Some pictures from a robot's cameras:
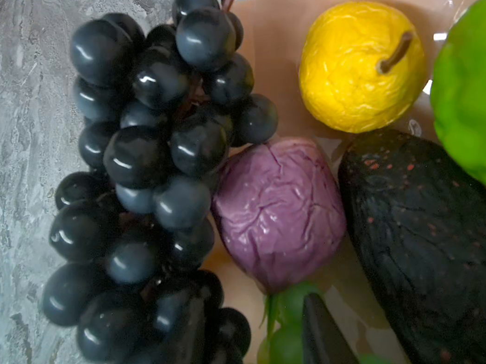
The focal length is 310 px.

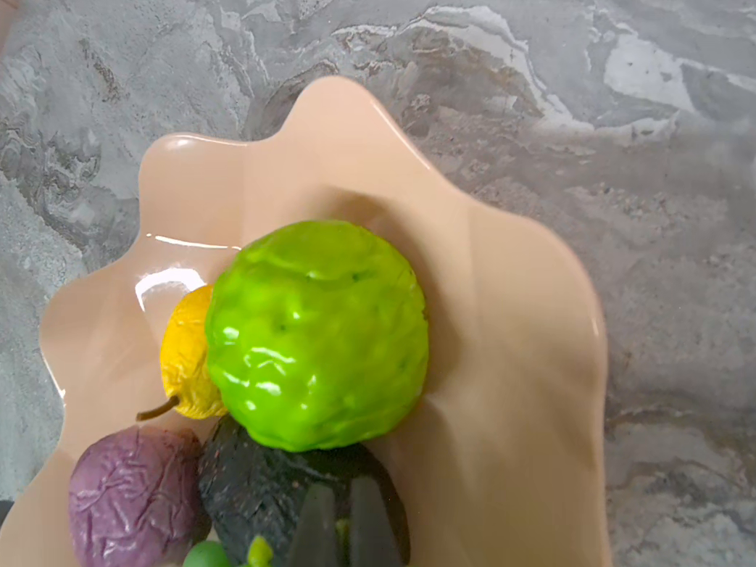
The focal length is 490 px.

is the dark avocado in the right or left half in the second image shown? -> Left.
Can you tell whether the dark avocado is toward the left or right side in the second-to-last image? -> Right.
